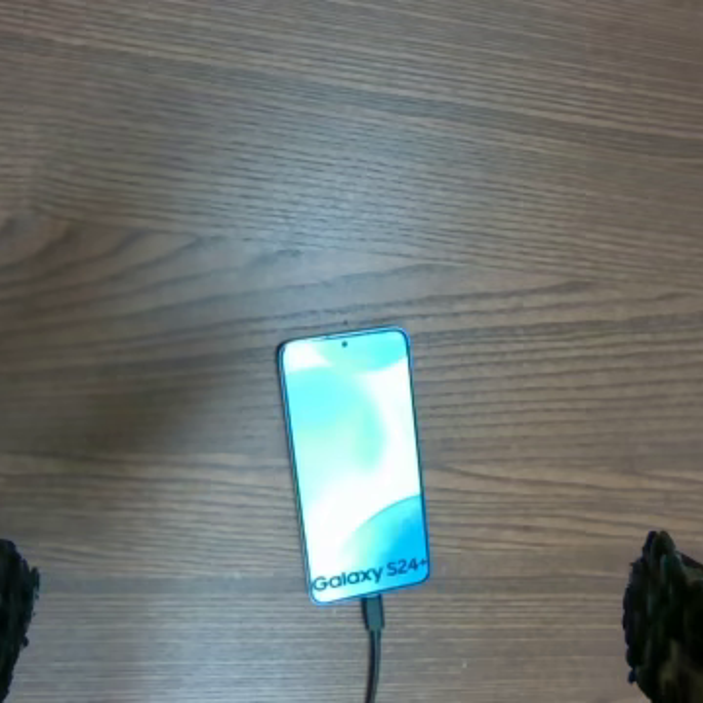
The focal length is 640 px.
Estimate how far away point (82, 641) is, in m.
0.36
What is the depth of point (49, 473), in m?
0.34
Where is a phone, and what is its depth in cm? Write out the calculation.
Pixel: (346, 381)
Endpoints: (342, 335), (372, 593)
Apparent span = sqrt((372 - 342)^2 + (593 - 335)^2) = 260 px
True span ≈ 15.7 cm
Distance = focal length * true span / apparent span = 640 * 15.7 / 260 = 38.6 cm
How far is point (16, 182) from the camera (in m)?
0.32
